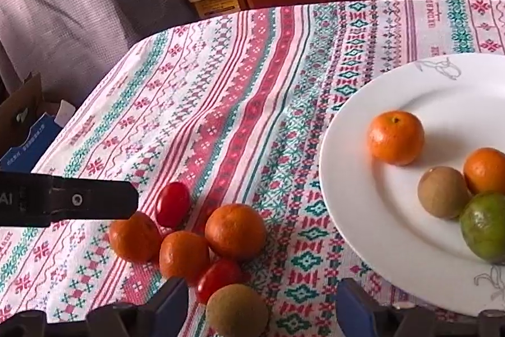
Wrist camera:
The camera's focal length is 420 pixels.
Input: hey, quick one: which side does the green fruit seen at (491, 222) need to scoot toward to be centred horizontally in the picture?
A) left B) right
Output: A
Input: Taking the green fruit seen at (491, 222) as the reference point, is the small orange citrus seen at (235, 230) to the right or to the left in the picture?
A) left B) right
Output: A
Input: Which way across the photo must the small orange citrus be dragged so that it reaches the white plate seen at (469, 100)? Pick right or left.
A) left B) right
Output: B
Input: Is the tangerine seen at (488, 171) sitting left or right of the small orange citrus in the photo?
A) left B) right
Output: B
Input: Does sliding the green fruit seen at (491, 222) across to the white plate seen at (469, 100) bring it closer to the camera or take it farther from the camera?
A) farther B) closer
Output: A
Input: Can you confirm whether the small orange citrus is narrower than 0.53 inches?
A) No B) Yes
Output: A
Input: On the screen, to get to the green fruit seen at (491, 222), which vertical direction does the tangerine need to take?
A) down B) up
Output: A
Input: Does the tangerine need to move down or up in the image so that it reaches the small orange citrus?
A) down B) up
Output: A
